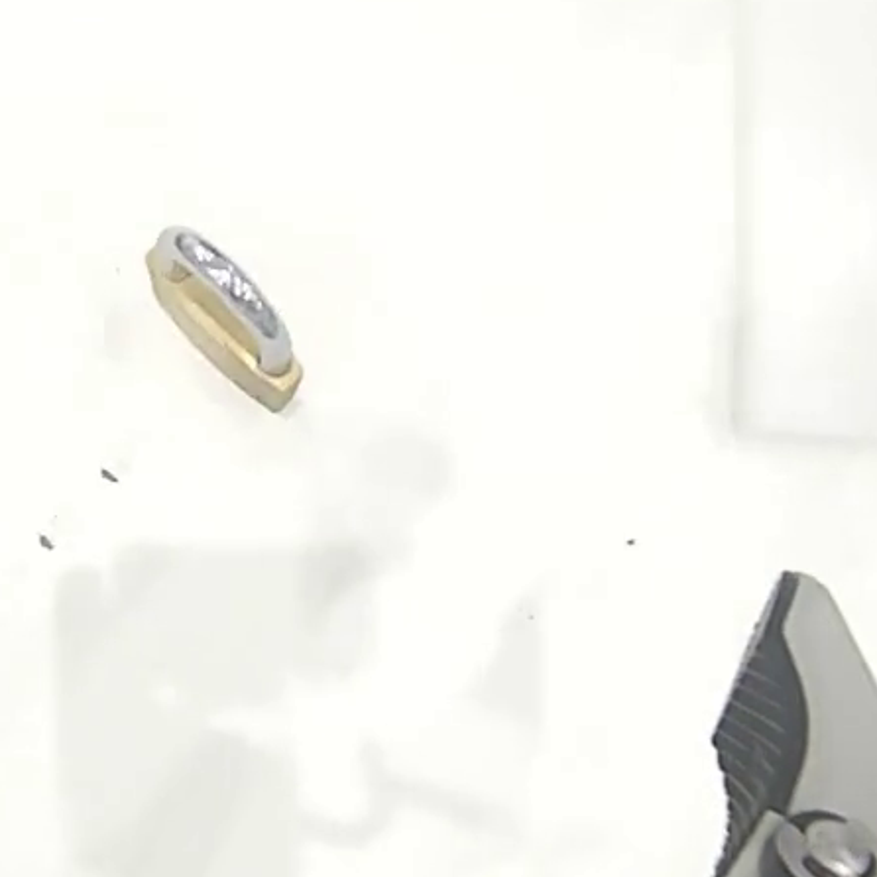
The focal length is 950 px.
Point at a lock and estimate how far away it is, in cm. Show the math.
Position in the image: (225, 321)
Opposite edges: (153, 244), (298, 388)
Span in the image = sqrt((298 - 153)^2 + (388 - 244)^2) = 204 px
Actual span: about 5.0 cm
Depth = focal length * actual span / span in the image = 950 * 5.0 / 204 = 23.3 cm
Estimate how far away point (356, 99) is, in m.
0.259
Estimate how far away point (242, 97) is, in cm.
25.6
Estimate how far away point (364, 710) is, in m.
0.256
